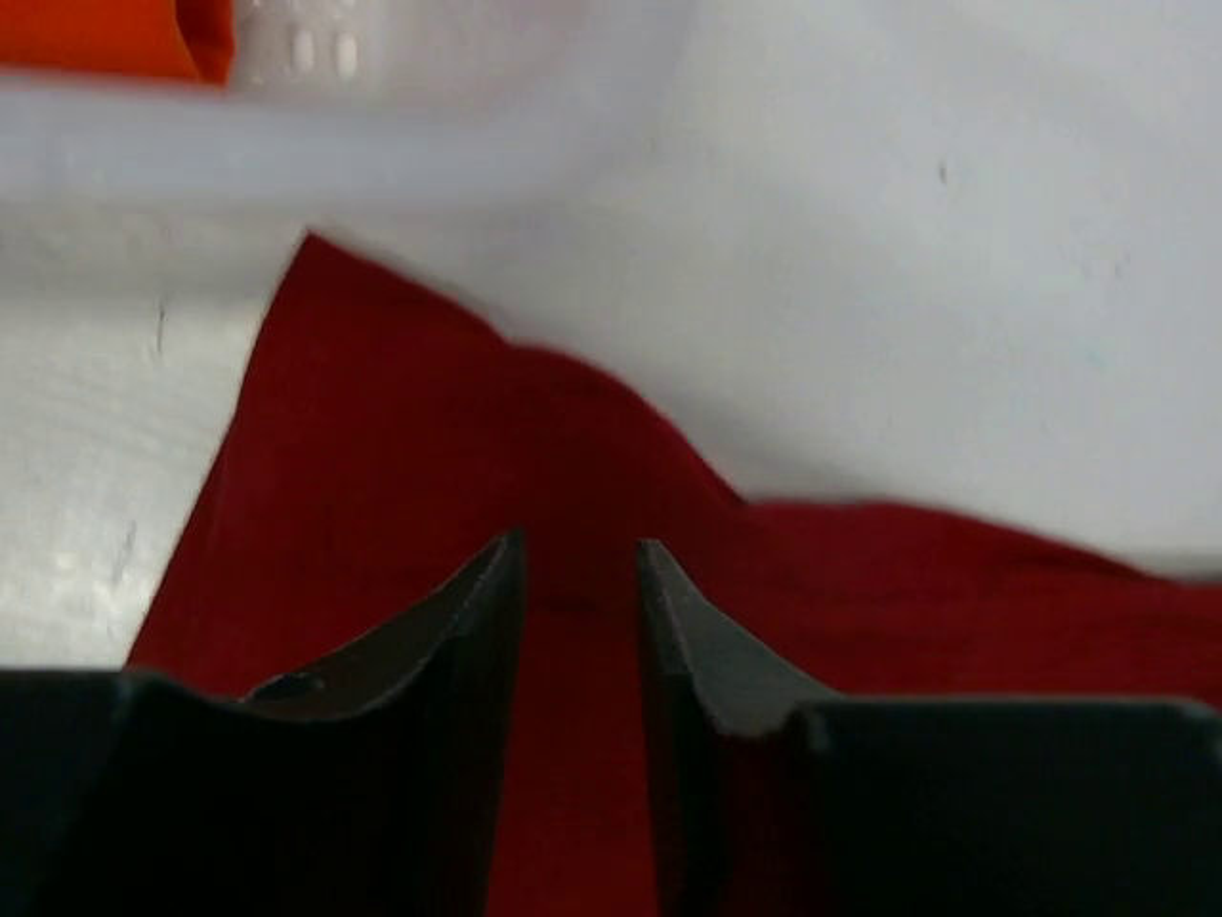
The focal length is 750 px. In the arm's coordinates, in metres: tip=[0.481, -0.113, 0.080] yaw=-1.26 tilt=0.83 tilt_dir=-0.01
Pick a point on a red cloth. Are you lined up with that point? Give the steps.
Red cloth: at (571, 497)
Going straight down, the gripper lands at: (521, 507)
Gap right in the picture ≈ 0.013 m
Gap up in the picture ≈ 0.002 m
Picture right, in the arm's axes = (cos(yaw), sin(yaw)) = (cos(-1.26), sin(-1.26)) = (0.306, -0.952)
Picture up, in the arm's axes = (-sin(yaw), cos(yaw)) = (0.952, 0.306)
Move = gap right * picture right + gap up * picture up = 0.013 * (0.306, -0.952) + 0.002 * (0.952, 0.306) = (0.006, -0.012) m
New position = tip + move = (0.481, -0.113) + (0.006, -0.012) = (0.487, -0.125) m
Length of the move = sqrt(0.006^2 + (-0.012)^2) = 0.013 m
Lined up (within 0.02 m)? 0.013 < 0.02, so yes
